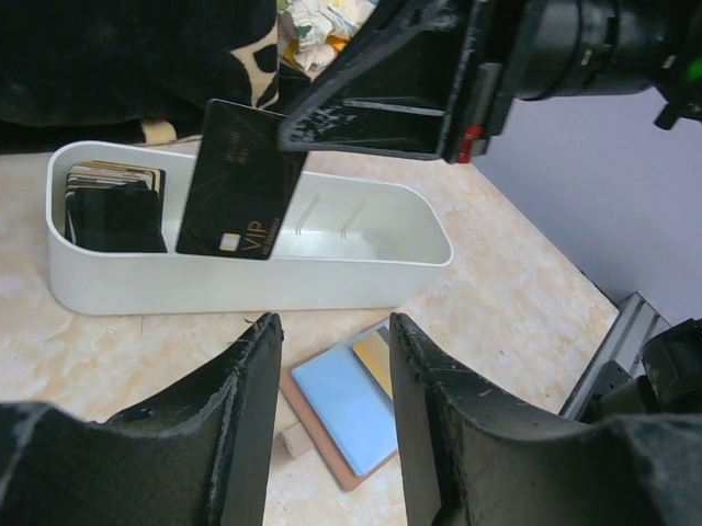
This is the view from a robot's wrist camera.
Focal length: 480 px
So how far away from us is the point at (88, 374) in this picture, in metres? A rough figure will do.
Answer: I'd say 0.31 metres.
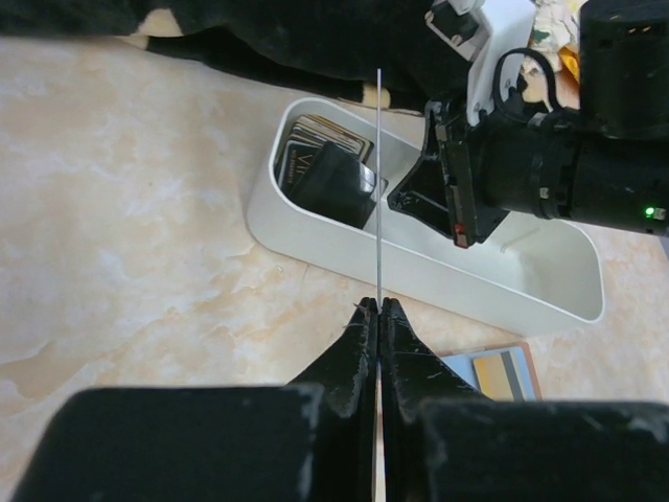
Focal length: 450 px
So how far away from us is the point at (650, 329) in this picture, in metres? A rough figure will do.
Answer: I'd say 0.56 metres.
